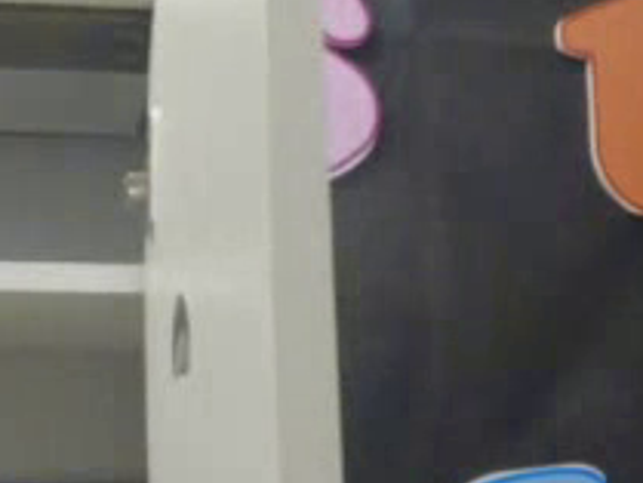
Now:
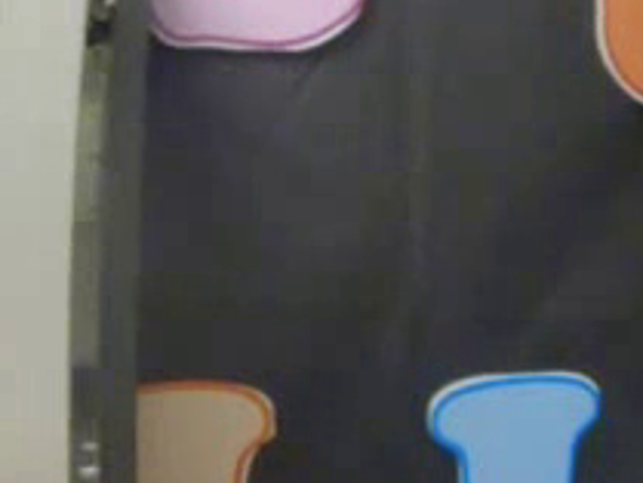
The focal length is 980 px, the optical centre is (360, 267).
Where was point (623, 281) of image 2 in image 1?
[623, 377]
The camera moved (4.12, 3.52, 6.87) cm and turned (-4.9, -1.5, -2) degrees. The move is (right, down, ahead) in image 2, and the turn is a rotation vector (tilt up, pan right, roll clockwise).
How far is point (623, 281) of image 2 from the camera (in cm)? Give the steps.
Match in image 1: (623, 377)
Lens distortion: too large to triangulate
Depth ~ 82.1 cm
